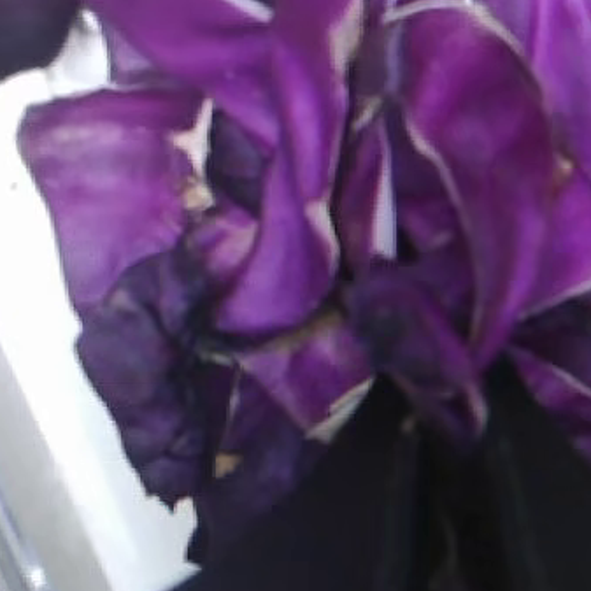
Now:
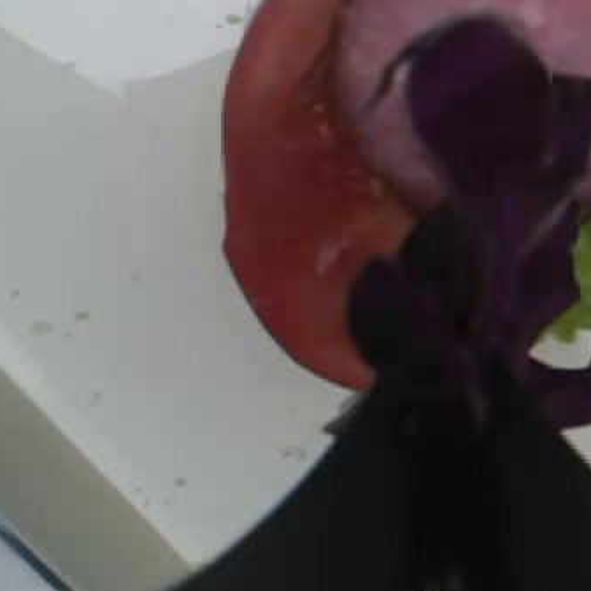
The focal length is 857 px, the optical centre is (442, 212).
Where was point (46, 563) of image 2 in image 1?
out of view
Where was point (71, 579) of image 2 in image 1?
out of view
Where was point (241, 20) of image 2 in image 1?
out of view
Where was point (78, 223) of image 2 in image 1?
out of view
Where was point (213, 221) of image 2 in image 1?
out of view
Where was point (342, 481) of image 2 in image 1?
on the gripper
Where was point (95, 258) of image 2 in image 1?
out of view
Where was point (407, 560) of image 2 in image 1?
on the gripper
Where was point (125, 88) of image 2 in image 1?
out of view
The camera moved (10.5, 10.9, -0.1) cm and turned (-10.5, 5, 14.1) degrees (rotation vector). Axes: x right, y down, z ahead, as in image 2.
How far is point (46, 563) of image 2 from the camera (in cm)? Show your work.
Same point in image 1: out of view, so can't triangulate
Depth by eye ≈ 18.7 cm
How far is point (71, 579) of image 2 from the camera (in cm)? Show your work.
Same point in image 1: out of view, so can't triangulate
Depth by eye ≈ 19.0 cm
